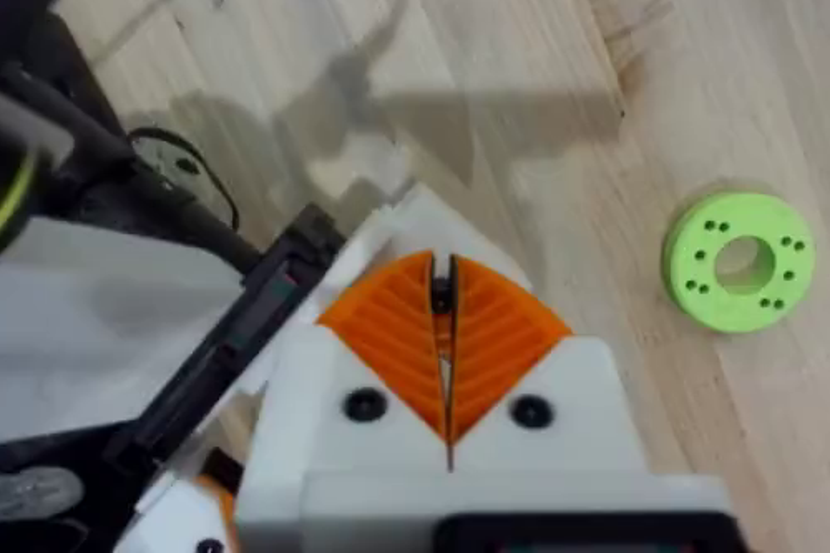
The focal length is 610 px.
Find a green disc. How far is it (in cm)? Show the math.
Pixel: (739, 293)
Opposite edges: (663, 262), (814, 262)
Size in the image = 814 - 663 = 151 px
Physical size ≈ 9.2 cm
Depth = focal length * physical size / size in the image = 610 * 9.2 / 151 = 37.2 cm
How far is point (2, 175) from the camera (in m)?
0.089
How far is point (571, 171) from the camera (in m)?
0.379
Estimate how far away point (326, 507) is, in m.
0.101
